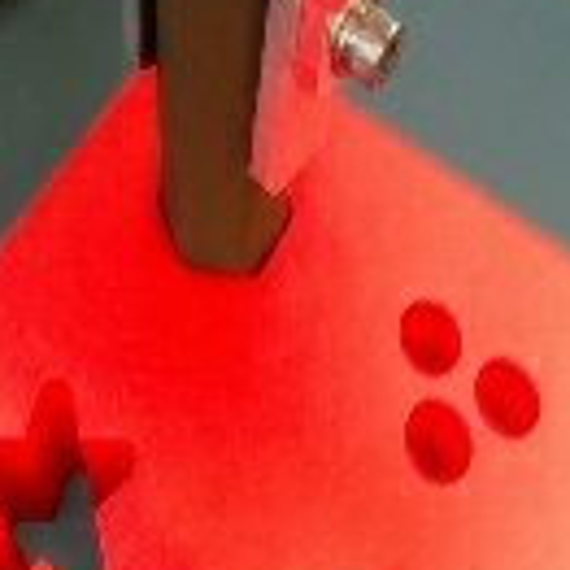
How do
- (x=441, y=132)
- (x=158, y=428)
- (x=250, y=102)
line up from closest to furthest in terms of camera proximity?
1. (x=250, y=102)
2. (x=158, y=428)
3. (x=441, y=132)

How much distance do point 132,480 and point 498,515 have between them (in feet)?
0.258

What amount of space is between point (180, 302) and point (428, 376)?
0.202 ft

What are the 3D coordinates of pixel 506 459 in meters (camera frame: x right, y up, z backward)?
(0.048, -0.029, -0.162)

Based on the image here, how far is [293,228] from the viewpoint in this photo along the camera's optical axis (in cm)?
17.9

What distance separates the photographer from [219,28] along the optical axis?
120mm

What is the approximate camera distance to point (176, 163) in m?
0.147

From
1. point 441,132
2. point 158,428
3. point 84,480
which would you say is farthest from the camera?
point 441,132

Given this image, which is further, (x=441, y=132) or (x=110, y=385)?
(x=441, y=132)

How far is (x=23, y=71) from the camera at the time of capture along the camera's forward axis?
251mm

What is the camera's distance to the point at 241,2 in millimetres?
116

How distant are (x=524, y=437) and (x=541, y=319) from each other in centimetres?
2.5

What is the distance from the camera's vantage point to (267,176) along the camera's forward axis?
0.439ft

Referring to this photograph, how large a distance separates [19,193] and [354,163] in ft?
0.389

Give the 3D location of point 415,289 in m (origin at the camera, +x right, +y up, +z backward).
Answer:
(0.032, -0.001, -0.177)

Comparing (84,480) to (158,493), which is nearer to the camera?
(158,493)

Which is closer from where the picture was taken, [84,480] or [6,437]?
[6,437]

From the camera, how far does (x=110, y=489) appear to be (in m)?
0.158

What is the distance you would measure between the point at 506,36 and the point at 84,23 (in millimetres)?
173

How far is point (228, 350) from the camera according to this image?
0.535ft

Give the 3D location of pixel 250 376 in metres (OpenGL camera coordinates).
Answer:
(-0.008, -0.016, -0.161)

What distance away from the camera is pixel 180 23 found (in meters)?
0.121

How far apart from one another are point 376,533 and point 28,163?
156mm
